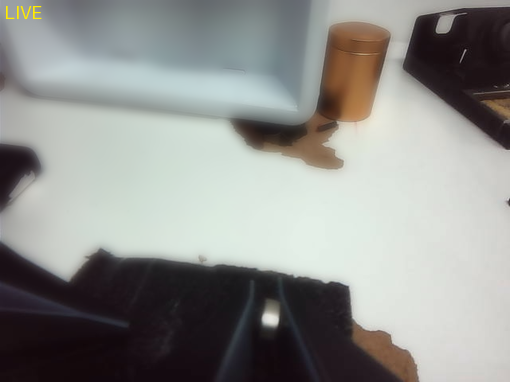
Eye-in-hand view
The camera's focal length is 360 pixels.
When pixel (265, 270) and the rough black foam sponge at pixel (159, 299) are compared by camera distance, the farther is pixel (265, 270).
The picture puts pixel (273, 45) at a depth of 28 centimetres.
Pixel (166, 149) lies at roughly 25 centimetres from the camera.
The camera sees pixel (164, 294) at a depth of 13 centimetres.
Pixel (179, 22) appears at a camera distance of 29 centimetres.
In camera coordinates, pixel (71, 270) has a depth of 17 centimetres.
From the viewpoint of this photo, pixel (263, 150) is 26 centimetres away.
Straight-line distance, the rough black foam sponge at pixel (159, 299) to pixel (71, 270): 7 centimetres.
